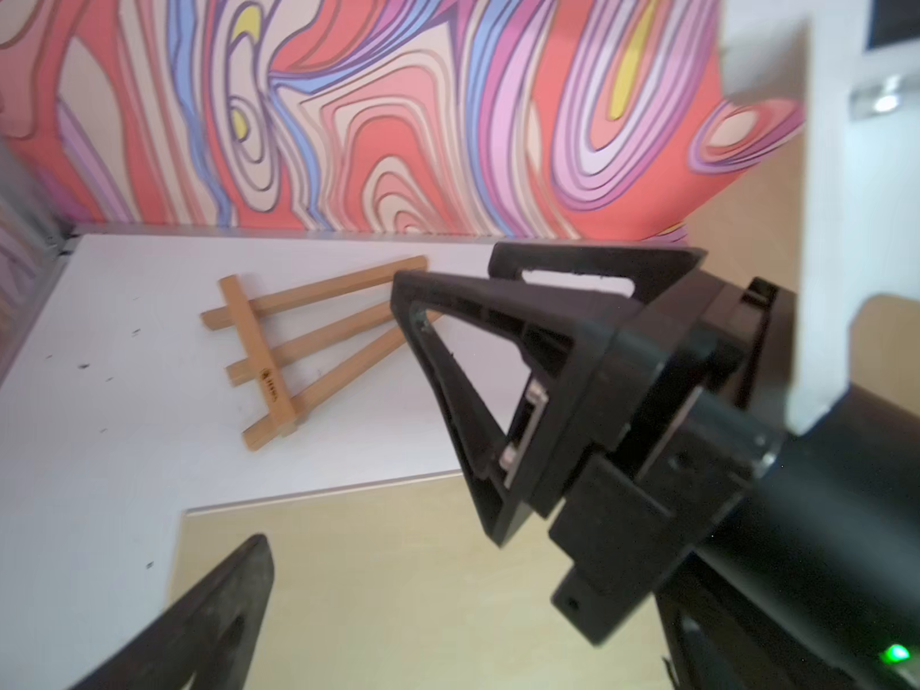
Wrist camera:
Operator: fingers to the small brown easel at x=263, y=363 how far
[cm] Answer in JSON.
Robot: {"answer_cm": 35.9}
